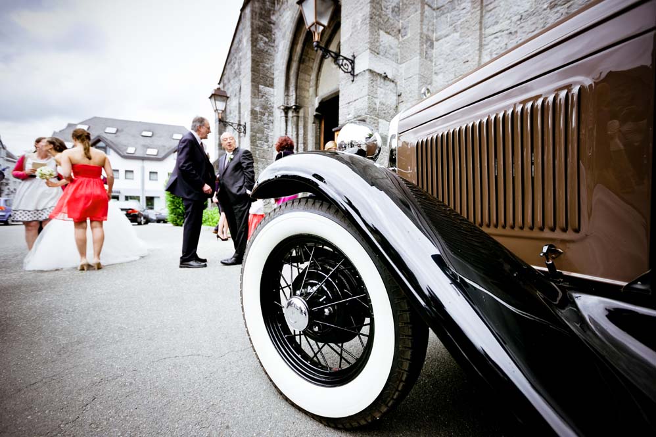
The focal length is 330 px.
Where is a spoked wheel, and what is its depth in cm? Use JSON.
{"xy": [328, 317], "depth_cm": 118.1}
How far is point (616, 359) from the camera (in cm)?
88.4
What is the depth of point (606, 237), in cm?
106.0
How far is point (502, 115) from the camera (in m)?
1.218
